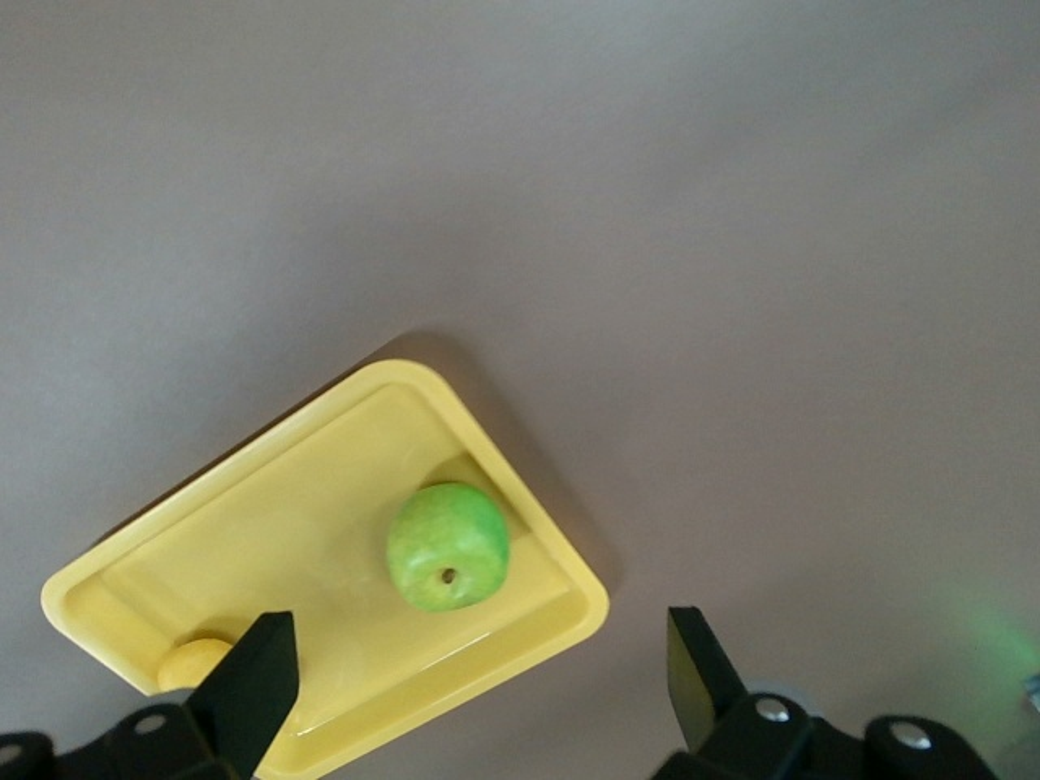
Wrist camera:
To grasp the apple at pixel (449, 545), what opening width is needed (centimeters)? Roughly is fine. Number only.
8
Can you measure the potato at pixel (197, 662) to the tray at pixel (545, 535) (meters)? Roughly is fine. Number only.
0.28
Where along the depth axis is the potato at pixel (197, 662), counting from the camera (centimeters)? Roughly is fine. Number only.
46
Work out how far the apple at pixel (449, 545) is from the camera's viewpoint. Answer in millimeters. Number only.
389
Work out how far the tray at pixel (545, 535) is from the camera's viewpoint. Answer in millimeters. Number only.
435
